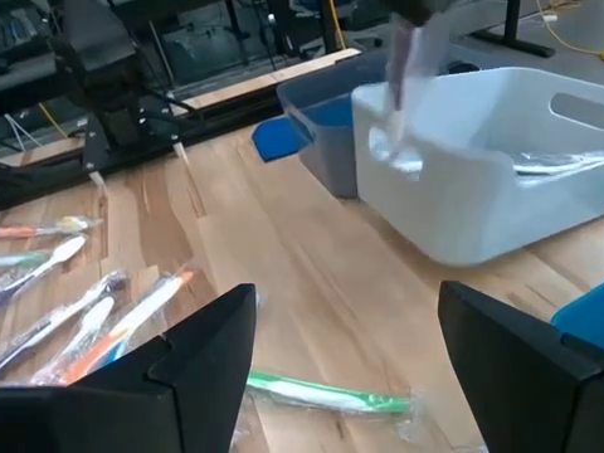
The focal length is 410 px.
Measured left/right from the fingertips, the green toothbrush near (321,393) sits 0.3 inches left.
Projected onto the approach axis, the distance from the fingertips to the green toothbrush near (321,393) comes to 3.6 inches.
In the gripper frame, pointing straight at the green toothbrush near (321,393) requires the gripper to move down.
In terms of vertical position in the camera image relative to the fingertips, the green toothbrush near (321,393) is further down.
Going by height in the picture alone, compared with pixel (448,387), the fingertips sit higher.
